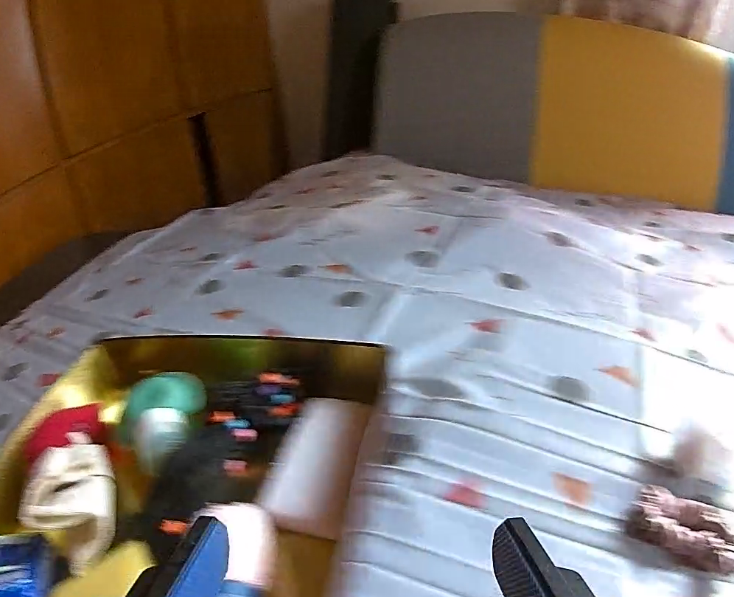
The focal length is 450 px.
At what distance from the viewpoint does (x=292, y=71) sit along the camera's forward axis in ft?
4.450

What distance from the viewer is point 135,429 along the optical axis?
10.71 inches

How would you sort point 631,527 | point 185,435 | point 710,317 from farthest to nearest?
point 710,317 → point 185,435 → point 631,527

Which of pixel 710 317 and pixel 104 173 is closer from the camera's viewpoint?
pixel 710 317

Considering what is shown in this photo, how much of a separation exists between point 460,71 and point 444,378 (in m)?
0.782

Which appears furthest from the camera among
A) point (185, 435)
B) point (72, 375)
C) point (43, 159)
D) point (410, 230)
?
point (43, 159)

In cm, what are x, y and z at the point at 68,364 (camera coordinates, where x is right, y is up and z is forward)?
(-32.6, -5.5, 41.6)

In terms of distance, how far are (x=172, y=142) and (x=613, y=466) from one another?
1212 mm

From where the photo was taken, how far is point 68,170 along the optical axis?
0.850 meters

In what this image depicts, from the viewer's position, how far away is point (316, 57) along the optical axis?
1297 millimetres

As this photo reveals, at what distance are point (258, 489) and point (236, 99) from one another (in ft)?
4.235

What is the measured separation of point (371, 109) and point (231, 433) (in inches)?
37.27

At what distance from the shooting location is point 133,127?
0.981m

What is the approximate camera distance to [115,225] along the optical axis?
99.6 cm

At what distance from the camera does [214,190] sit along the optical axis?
1.254 meters

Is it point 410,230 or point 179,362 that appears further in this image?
point 410,230

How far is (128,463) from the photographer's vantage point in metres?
0.286

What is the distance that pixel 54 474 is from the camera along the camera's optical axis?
0.210 meters

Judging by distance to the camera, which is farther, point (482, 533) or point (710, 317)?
point (710, 317)

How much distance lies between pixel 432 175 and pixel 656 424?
0.589 meters

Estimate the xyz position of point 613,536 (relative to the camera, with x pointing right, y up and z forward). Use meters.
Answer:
(0.149, -0.132, 0.212)

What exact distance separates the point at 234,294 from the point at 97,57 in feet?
2.774

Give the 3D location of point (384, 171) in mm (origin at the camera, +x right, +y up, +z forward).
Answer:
(31, 233, 807)
